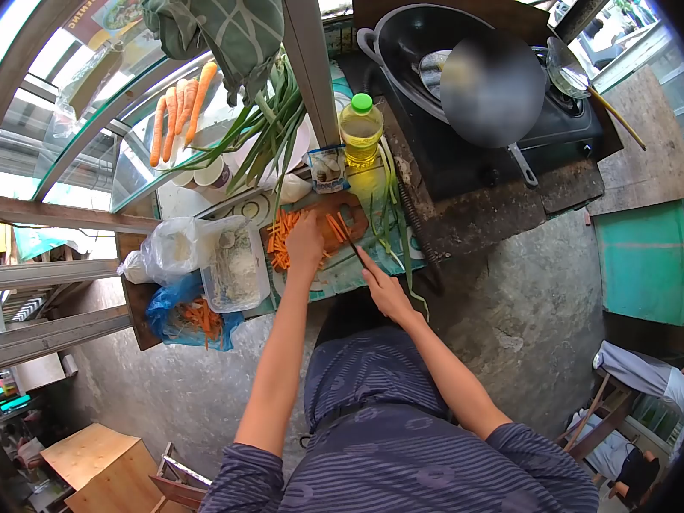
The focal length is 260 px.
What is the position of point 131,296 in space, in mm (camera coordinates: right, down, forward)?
(-488, 96, 463)

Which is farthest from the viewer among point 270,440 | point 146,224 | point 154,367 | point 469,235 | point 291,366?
point 154,367

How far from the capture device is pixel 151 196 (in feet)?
2.00

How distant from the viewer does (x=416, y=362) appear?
17.66 inches

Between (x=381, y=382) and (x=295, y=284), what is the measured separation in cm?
21.9

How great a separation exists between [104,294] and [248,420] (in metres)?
2.29

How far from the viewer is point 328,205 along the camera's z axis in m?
0.57

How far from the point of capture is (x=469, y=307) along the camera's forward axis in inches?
55.91

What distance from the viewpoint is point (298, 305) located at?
0.41m

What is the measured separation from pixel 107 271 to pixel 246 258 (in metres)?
0.35

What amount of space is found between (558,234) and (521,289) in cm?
56.5

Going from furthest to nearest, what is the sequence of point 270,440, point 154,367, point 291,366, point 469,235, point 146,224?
point 154,367 > point 469,235 > point 146,224 > point 291,366 > point 270,440

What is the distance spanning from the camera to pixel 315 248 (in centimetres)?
46.1

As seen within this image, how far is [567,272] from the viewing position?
5.096ft

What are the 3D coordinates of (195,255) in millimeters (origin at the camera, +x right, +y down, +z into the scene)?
(-304, -2, 486)

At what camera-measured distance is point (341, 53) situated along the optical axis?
572mm

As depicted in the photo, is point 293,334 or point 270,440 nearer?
point 270,440

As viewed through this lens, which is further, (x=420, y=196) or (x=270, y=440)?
(x=420, y=196)

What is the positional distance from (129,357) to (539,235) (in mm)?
3262

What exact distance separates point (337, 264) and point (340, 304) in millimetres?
252

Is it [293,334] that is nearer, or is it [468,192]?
[293,334]

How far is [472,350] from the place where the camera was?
1.42m

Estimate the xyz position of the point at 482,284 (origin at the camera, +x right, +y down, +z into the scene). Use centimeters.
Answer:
(83.4, 17.0, 139.9)
